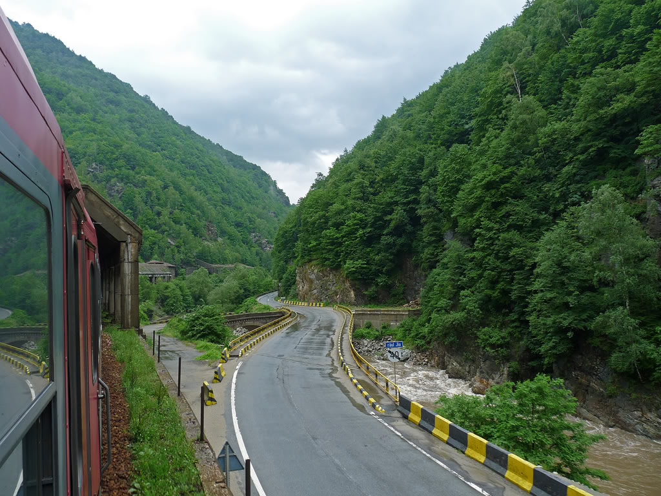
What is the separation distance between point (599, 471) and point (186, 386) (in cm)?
1430

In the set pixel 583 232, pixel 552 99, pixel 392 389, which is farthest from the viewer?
pixel 552 99

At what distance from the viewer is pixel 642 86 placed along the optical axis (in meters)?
24.7

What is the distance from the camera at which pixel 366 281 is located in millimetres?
59406

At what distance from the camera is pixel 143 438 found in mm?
8680

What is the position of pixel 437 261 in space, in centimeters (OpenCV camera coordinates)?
(1221, 158, 4697)

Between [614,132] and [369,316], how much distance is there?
28.7 meters

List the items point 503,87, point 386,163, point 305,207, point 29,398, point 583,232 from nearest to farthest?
point 29,398
point 583,232
point 503,87
point 386,163
point 305,207

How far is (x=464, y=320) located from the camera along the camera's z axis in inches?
1249

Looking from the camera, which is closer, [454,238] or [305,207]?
[454,238]

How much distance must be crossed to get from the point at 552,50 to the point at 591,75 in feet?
30.5

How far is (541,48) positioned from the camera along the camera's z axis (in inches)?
1666

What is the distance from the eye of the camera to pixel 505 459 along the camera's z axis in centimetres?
922

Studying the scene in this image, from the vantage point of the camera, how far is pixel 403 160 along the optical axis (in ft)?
191

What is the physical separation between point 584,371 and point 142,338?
25.1 m

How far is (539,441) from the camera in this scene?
410 inches

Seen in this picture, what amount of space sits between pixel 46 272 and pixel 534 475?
31.1 ft

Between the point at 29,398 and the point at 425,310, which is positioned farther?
the point at 425,310

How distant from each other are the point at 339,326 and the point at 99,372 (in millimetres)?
34454

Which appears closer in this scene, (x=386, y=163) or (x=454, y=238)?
(x=454, y=238)

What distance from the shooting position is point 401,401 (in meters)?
14.3

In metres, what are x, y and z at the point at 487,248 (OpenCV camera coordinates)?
(12.09, 0.07, 31.80)

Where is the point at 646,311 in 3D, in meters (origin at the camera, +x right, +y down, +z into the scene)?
(16.48, 3.32, 21.56)
